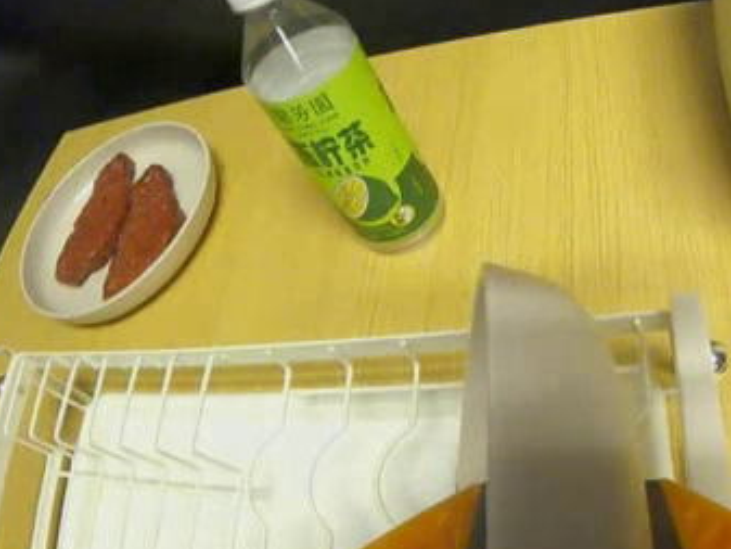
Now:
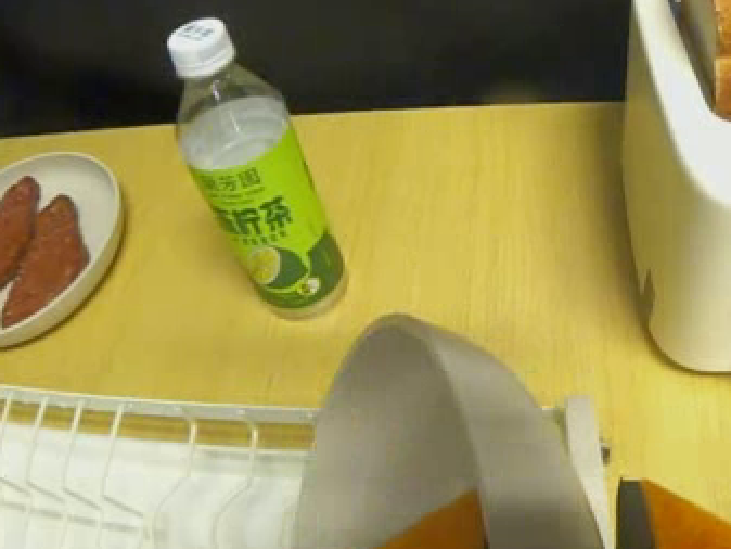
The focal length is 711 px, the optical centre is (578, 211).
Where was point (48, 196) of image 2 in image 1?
[142, 168]
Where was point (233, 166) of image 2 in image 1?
[302, 94]
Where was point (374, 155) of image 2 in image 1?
[461, 82]
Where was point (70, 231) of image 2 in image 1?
[165, 197]
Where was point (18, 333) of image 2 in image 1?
[121, 303]
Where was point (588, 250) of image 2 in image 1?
[696, 153]
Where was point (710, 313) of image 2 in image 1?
out of view
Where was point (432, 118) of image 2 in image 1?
[521, 41]
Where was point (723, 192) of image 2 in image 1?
out of view
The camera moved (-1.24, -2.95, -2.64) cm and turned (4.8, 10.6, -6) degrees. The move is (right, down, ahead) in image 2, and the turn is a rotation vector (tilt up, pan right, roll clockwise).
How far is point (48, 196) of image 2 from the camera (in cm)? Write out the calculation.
Same point in image 1: (142, 168)
Lens distortion: too large to triangulate
Depth ≈ 45.6 cm
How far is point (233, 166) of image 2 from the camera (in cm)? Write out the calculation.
Same point in image 1: (302, 94)
Lens distortion: too large to triangulate
Depth ≈ 30.9 cm
